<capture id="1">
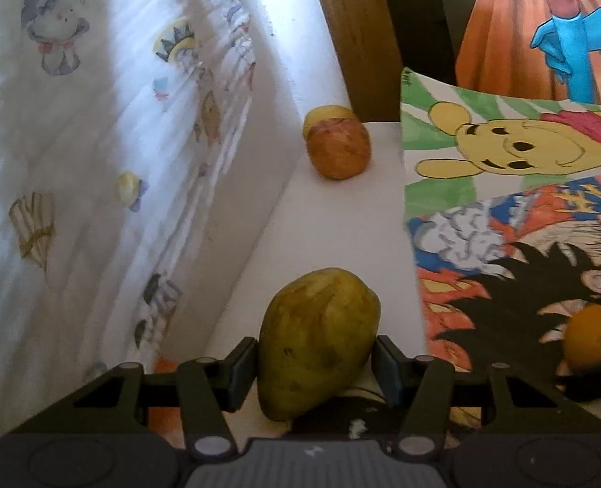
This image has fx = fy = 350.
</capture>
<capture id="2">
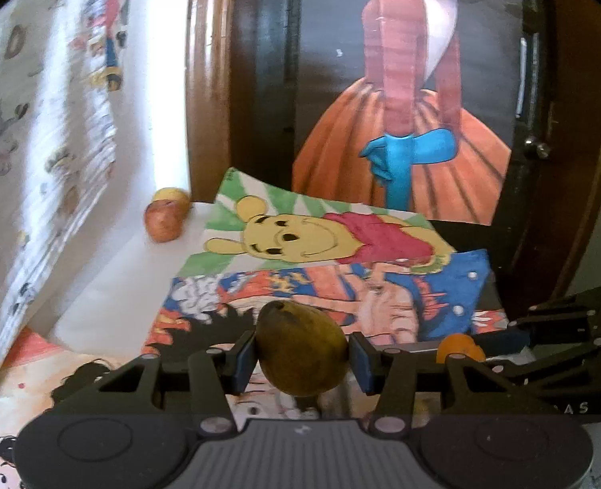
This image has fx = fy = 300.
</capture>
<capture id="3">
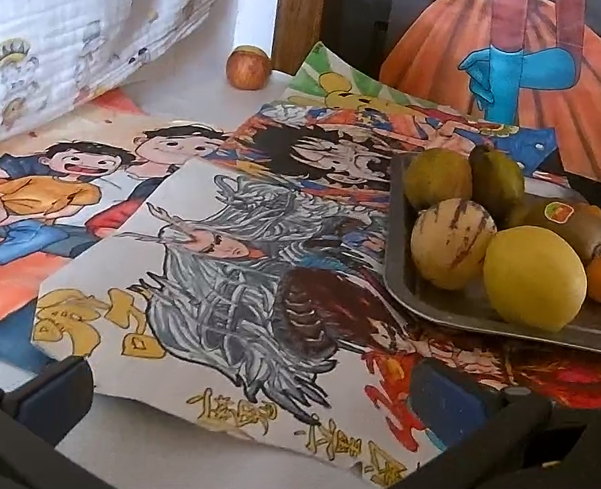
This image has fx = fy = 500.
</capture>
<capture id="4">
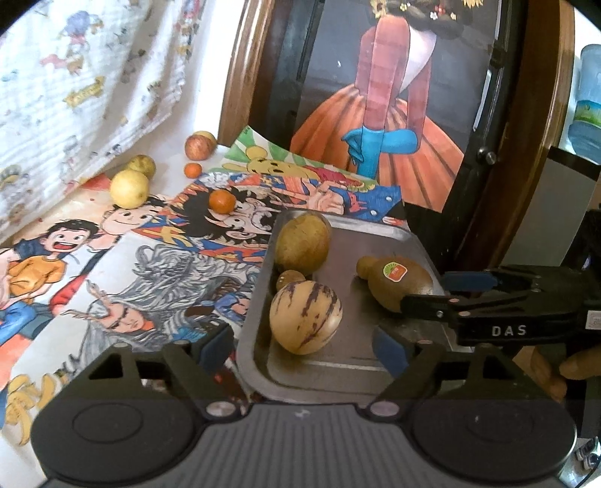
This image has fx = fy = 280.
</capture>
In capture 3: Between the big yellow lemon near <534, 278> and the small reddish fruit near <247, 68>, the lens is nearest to the big yellow lemon.
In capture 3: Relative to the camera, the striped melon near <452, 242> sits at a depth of 10 inches.
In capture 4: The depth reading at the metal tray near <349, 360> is 8 inches.
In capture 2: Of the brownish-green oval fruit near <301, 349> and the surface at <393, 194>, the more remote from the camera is the surface at <393, 194>.
